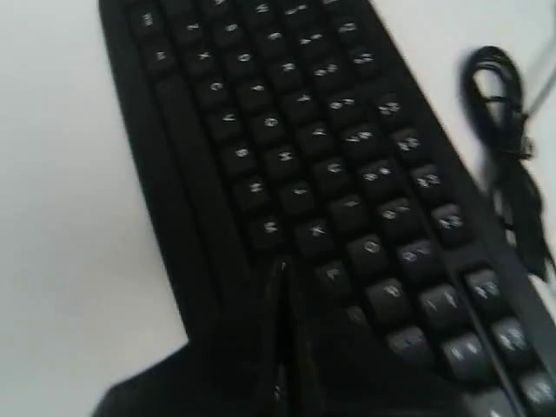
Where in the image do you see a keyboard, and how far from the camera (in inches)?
(287,148), 7.9 inches
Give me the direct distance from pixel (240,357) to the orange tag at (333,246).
Can't see any orange tag
